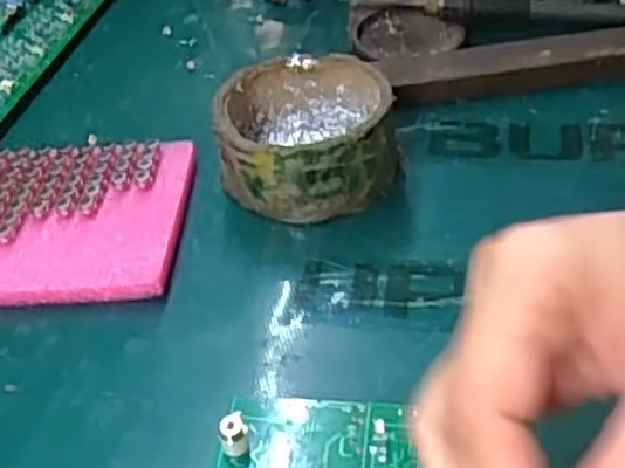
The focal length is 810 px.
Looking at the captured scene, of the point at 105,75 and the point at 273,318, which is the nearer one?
the point at 273,318

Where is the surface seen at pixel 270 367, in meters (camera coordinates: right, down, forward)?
(-0.017, 0.055, 0.335)

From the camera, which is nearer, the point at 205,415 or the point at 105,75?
the point at 205,415

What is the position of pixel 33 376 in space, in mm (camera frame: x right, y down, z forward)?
(-117, 59, 339)

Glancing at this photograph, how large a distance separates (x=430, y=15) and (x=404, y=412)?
29.4 centimetres

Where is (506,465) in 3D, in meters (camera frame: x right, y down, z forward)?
(0.043, 0.051, 0.183)

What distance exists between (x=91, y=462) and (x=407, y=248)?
16.7cm

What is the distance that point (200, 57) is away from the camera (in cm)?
52.7

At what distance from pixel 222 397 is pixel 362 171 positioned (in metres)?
0.131

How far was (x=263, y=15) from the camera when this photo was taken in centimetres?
56.6

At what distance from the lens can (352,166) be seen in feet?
1.264

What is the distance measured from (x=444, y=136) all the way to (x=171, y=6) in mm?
257

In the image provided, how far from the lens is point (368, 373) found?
12.93 inches

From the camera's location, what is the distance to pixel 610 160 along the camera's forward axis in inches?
16.19

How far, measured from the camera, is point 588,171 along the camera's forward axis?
1.333ft

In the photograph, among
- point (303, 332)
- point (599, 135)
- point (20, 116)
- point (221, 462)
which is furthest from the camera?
point (20, 116)

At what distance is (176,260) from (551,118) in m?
0.219

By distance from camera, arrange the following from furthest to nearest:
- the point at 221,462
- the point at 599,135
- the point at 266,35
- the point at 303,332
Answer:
the point at 266,35, the point at 599,135, the point at 303,332, the point at 221,462

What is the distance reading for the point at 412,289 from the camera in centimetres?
36.0

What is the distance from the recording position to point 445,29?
1.684ft

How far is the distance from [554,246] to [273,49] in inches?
14.27

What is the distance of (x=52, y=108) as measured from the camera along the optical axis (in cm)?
49.7

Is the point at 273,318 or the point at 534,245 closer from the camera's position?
the point at 534,245
